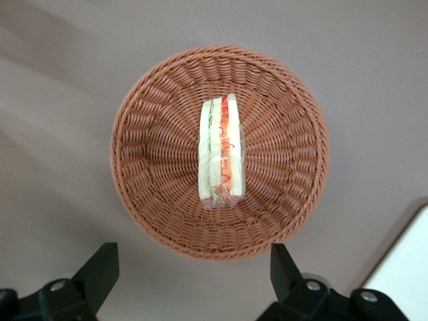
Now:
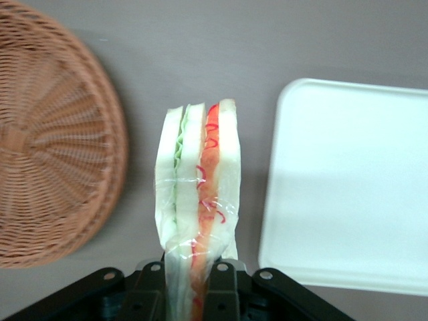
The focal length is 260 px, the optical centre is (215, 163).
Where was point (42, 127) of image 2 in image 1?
hidden
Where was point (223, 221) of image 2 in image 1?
moved
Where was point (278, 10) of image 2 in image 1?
out of view
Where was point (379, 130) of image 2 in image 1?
out of view
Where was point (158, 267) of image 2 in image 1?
on the gripper
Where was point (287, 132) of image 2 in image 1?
[414, 231]
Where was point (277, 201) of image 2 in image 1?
[379, 275]
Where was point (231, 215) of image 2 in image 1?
moved
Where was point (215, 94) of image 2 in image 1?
[375, 182]
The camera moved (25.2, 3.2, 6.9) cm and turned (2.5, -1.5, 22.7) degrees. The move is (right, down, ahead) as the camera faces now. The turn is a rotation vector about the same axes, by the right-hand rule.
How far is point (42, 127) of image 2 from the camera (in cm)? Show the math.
Same point in image 1: hidden, so can't triangulate
Estimated depth ≈ 31.2 cm
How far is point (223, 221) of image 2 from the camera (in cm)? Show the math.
Same point in image 1: it moved, so can't triangulate
Estimated depth ≈ 13.0 cm
